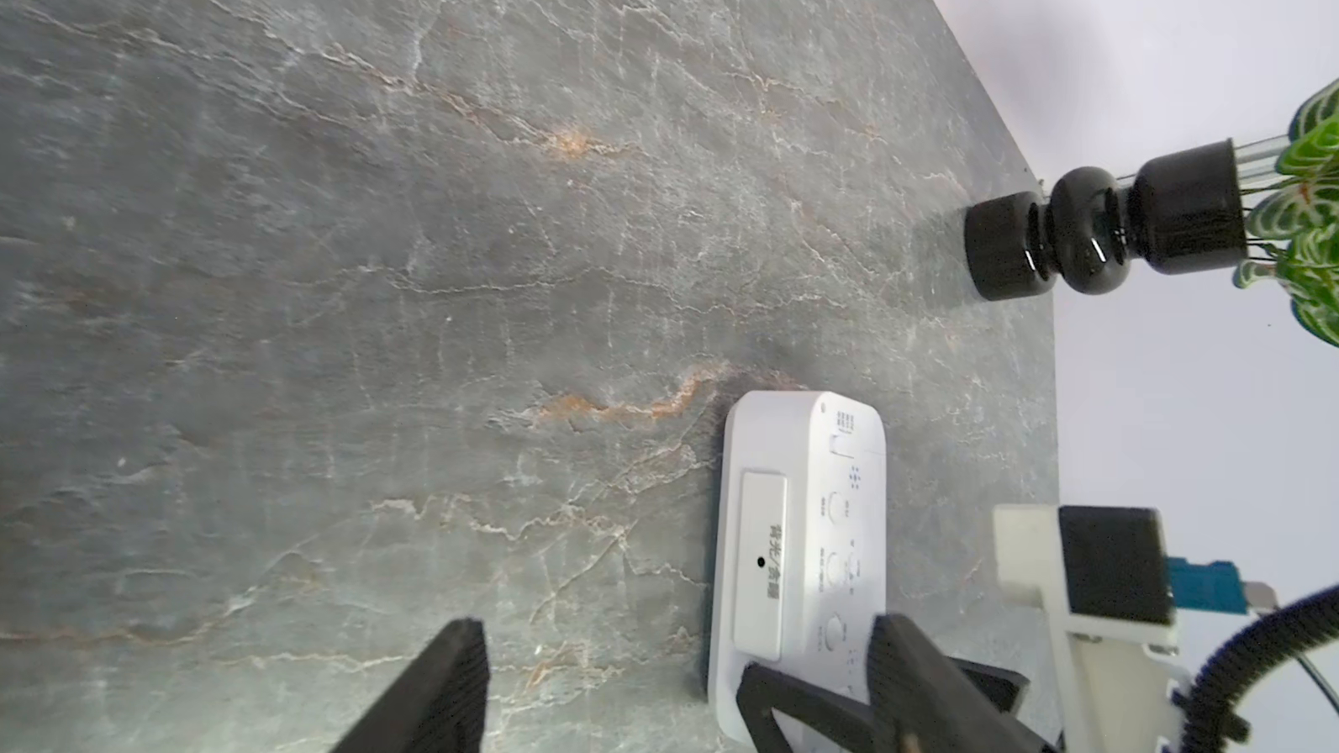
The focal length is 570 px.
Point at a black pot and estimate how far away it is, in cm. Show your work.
Location: (1172, 219)
Edge pixels: (1094, 167), (1116, 286)
Size in pixels = √((1116 − 1094)² + (286 − 167)²) = 121 px
Actual size ≈ 9.4 cm
Distance = focal length × actual size ÷ size in pixels = 570 × 9.4 ÷ 121 = 44.3 cm
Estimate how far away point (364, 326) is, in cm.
17.3
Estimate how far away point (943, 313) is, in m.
0.475
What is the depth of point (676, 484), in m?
0.251
